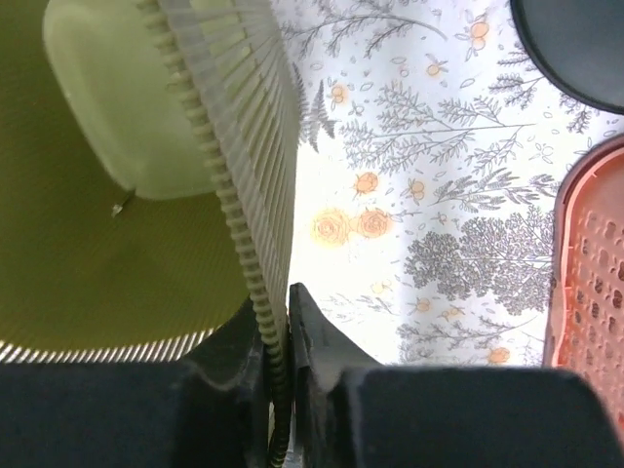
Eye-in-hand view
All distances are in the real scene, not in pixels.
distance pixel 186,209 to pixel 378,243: 18.0 cm
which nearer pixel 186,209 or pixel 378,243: pixel 186,209
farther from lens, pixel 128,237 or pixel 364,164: pixel 364,164
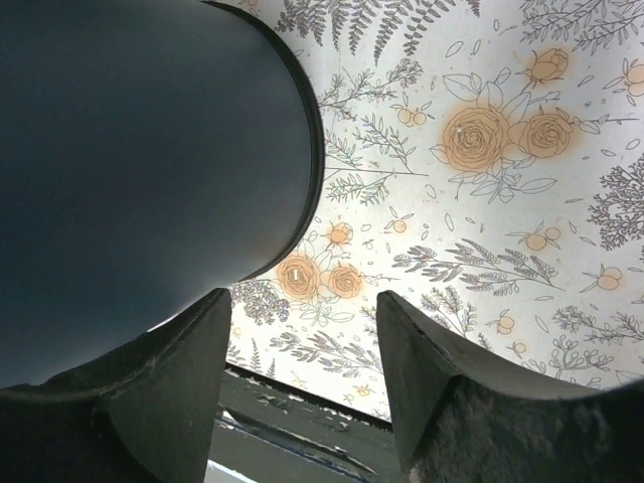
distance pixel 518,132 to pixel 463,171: 4.0 cm
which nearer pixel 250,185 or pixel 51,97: pixel 51,97
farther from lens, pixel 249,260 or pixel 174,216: pixel 249,260
